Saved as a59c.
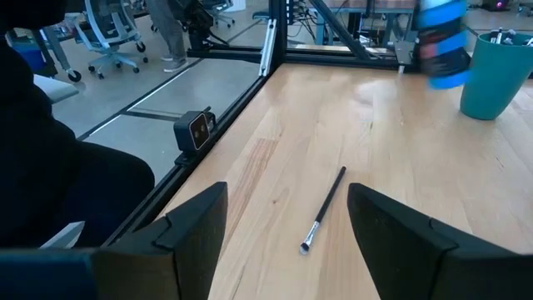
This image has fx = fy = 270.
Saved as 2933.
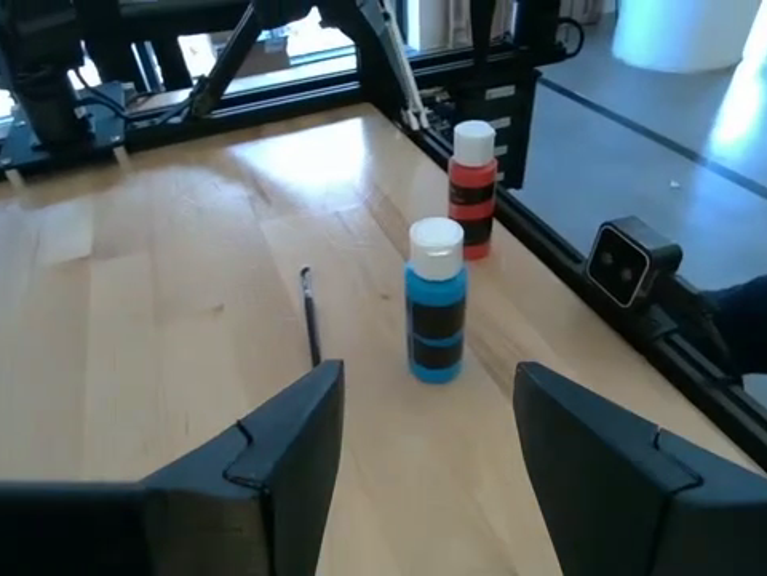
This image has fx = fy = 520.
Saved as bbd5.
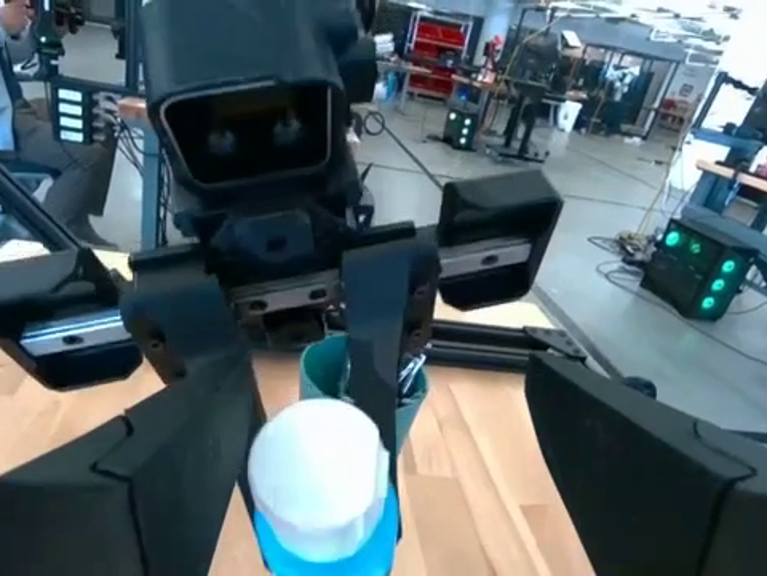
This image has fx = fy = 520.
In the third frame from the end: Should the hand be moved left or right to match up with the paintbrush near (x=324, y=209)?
Right

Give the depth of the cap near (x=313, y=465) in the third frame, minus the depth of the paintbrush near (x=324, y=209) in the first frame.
-20.5 cm

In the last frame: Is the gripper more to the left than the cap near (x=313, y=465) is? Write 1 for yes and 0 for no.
0

